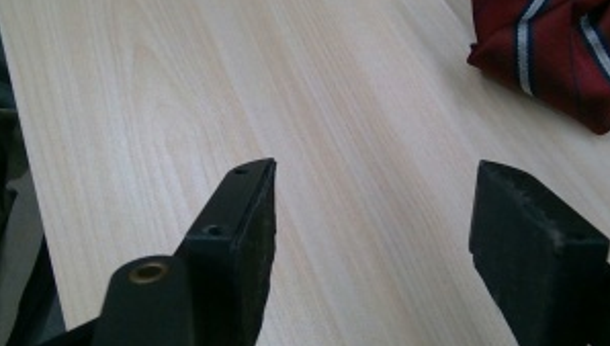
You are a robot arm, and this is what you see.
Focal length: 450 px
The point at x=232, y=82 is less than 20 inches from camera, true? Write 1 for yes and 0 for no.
1
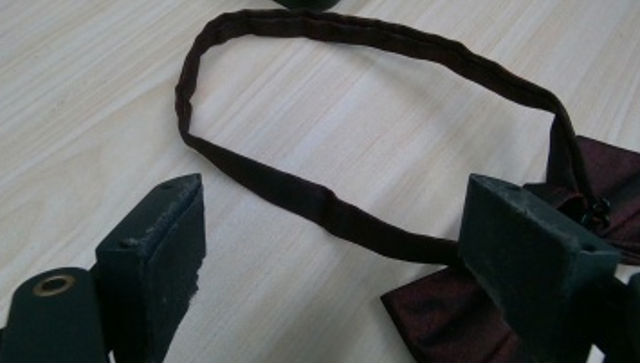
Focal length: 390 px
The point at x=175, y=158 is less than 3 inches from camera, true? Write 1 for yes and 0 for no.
0
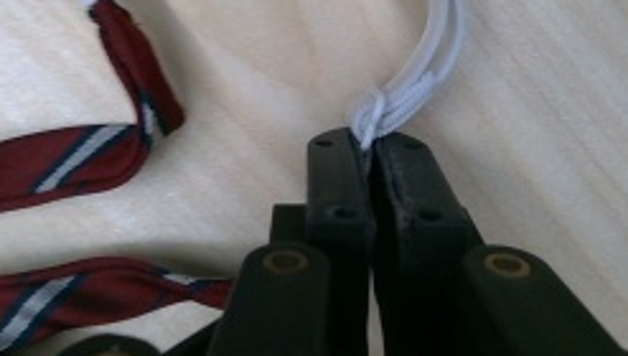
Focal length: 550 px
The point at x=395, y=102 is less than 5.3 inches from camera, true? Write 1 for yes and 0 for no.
1
